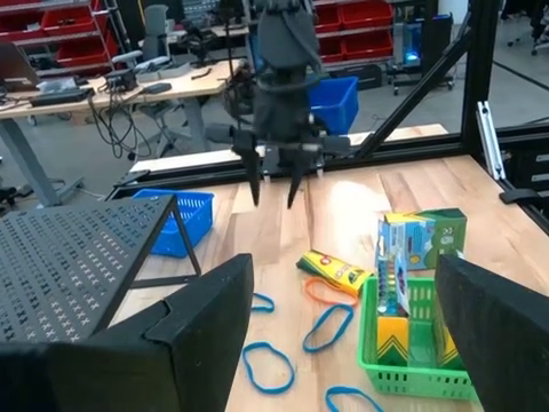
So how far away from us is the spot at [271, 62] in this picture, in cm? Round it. ~38 cm.
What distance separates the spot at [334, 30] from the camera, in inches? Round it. ~159 in.
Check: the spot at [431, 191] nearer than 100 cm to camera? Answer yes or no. Yes.
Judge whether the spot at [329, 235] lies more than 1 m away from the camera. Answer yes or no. No.
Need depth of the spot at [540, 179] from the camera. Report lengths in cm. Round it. ~72 cm.
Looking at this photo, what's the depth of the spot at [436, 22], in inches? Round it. ~131 in.
